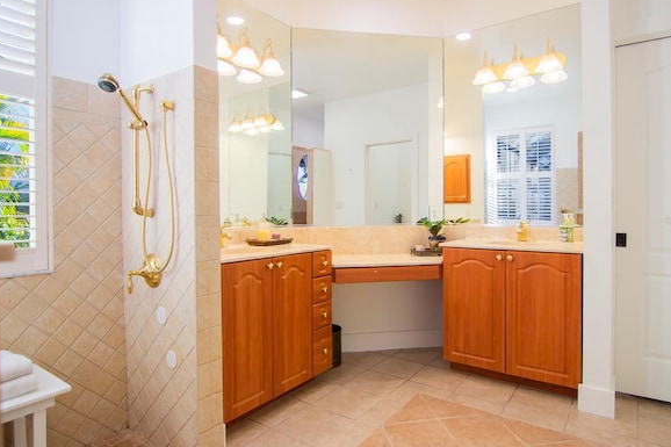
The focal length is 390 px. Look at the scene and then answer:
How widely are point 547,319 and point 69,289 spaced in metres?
2.69

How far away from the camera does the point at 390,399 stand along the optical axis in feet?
8.13

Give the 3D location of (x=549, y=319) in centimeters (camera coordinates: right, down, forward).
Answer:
(133, 60, 244)

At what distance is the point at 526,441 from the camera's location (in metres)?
2.01

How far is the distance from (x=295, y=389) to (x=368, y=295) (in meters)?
1.04

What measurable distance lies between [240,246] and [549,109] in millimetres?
2514

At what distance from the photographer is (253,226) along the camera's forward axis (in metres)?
2.91

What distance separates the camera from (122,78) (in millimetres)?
2121

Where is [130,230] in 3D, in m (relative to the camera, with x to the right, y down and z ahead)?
(-1.09, 0.04, 2.09)

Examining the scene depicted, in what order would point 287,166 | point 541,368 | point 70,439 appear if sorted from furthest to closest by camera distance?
point 287,166 > point 541,368 > point 70,439

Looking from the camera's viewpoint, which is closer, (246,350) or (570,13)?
(246,350)

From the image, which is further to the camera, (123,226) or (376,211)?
(376,211)

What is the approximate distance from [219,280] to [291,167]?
1.48 m

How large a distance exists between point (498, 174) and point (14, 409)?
324cm

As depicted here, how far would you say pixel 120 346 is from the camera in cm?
212

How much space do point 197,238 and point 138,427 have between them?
3.74 ft

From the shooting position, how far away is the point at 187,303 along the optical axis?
1.79 m

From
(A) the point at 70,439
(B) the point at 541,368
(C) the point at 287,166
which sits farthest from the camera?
(C) the point at 287,166

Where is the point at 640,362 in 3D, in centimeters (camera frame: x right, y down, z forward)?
(186, 85, 240)

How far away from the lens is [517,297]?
255cm

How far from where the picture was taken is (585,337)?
2.32 metres

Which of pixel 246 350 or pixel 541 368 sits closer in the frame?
pixel 246 350

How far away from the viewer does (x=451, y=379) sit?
2776mm
